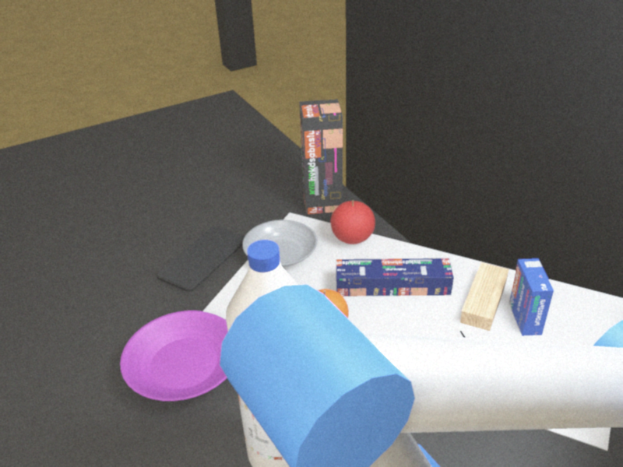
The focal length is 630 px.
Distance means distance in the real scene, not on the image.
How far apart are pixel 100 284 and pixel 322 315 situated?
73.5cm

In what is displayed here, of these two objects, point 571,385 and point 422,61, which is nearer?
point 571,385

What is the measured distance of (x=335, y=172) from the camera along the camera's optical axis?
3.693ft

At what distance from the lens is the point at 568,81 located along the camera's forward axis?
1.12 metres

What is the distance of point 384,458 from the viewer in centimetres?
43.4

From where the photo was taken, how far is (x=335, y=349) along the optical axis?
36.4 centimetres

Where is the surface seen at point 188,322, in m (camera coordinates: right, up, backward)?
(-0.183, -0.132, -0.935)

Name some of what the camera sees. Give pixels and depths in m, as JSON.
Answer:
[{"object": "bowl", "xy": [288, 239], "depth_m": 1.106}, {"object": "box", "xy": [322, 155], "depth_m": 1.102}, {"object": "plate", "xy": [175, 356], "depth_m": 0.899}]

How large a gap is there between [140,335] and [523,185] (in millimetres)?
832

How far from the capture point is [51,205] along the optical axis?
1.23 meters

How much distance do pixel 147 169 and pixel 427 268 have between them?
65.7 centimetres

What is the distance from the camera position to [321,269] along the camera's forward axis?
1.04 m

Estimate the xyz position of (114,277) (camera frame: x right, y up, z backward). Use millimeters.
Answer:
(-327, -73, -1048)

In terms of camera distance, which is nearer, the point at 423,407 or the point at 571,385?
the point at 423,407

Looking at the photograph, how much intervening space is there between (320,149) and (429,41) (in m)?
0.51

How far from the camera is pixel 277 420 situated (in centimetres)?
35.7

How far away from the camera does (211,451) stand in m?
0.78

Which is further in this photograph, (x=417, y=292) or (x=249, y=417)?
(x=417, y=292)
